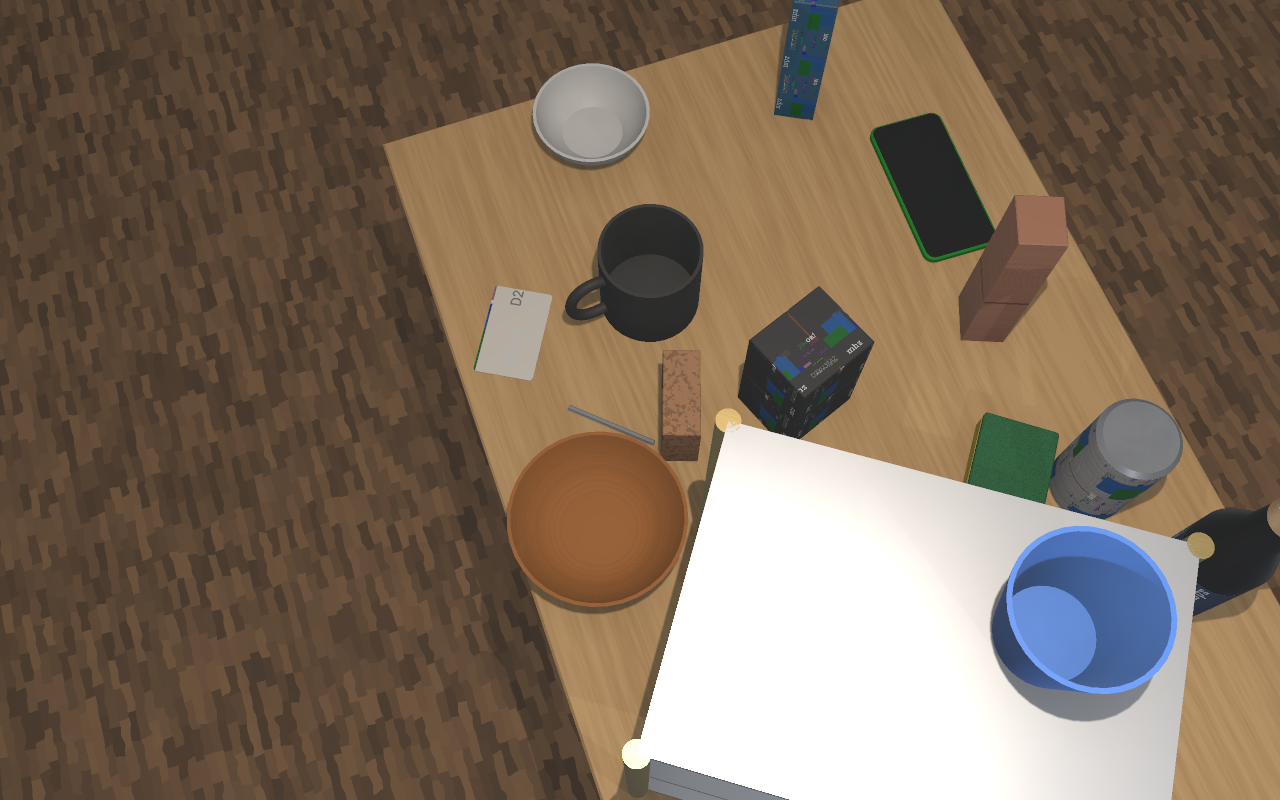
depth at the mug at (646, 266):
1.10 m
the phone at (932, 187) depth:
1.12 m
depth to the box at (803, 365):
0.93 m
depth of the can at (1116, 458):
0.90 m
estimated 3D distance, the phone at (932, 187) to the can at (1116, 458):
0.34 m
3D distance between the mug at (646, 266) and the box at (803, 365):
0.23 m
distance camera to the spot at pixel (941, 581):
0.71 m
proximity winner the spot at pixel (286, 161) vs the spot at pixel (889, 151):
The spot at pixel (889, 151)
